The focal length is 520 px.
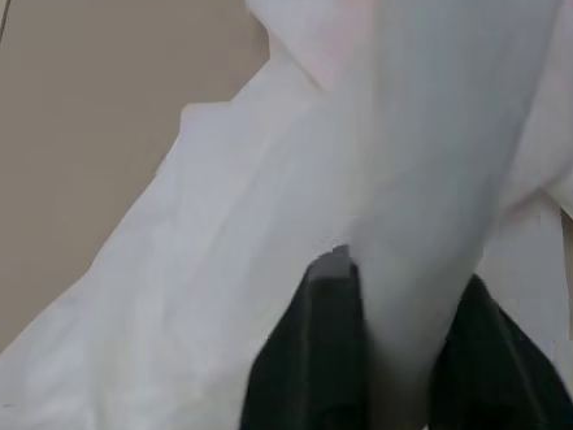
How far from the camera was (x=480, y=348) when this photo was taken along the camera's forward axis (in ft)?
0.19

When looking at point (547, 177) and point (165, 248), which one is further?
point (165, 248)

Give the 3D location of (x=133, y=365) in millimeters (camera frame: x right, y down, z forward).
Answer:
(-57, 56, 194)

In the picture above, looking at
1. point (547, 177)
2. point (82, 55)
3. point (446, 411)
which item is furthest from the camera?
point (82, 55)

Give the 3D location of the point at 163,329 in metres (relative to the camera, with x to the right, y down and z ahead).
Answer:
(-0.045, 0.043, 0.193)

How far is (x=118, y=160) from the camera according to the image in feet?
0.74

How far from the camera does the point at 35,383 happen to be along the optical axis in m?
0.20

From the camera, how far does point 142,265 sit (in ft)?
0.67

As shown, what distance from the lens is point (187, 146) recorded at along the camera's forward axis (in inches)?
8.49

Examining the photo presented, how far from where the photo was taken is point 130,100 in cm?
23.5

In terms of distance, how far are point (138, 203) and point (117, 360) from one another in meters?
0.06

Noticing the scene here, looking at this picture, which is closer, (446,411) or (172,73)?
(446,411)

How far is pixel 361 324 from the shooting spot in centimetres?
6.1

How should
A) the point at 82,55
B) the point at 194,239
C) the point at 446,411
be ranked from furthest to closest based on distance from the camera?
1. the point at 82,55
2. the point at 194,239
3. the point at 446,411

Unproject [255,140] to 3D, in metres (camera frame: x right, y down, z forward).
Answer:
(-0.012, -0.029, 0.205)

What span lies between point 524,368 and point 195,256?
5.97 inches

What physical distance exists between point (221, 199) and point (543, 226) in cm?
11.7

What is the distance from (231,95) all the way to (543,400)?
18.7 centimetres

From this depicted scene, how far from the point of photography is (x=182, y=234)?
0.663 feet

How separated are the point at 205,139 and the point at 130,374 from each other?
0.10 metres

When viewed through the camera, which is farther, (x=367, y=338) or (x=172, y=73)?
(x=172, y=73)

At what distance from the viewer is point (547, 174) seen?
0.16 meters
